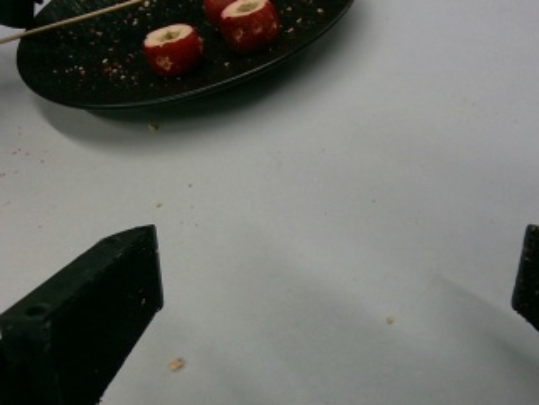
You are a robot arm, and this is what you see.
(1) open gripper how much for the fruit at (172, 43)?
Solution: 2.9 cm
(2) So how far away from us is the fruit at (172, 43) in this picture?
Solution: 17.7 cm
